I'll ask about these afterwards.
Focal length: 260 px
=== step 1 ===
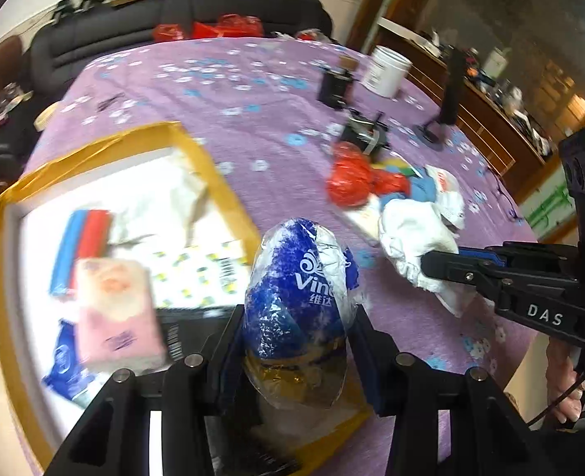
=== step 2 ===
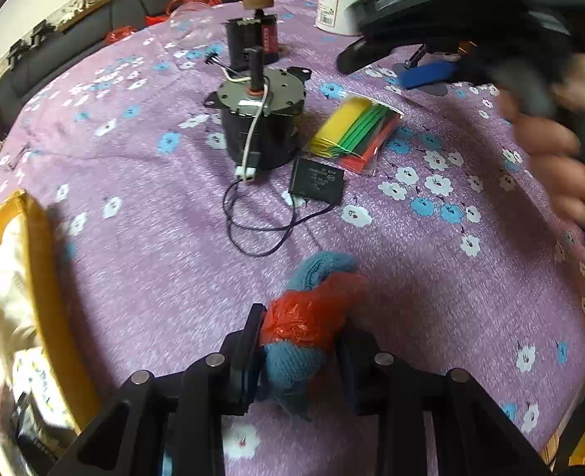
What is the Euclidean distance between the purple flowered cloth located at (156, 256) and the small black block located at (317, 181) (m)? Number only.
0.113
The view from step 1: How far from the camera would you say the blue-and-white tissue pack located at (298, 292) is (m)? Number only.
0.098
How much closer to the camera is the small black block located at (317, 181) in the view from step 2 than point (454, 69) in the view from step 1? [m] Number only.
0.162
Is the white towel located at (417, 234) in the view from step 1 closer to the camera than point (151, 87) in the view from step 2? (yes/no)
Yes.
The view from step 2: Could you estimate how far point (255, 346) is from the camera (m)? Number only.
0.087
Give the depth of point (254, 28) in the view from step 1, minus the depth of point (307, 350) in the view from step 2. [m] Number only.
0.810
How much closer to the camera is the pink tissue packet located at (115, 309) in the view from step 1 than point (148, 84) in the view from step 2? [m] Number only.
0.107
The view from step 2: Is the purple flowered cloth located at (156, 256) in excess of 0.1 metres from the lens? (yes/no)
Yes.
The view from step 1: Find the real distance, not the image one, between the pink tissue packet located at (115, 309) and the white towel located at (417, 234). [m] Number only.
0.196
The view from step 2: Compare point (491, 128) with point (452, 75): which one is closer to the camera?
point (452, 75)
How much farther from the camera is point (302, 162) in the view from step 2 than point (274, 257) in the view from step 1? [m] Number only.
0.051
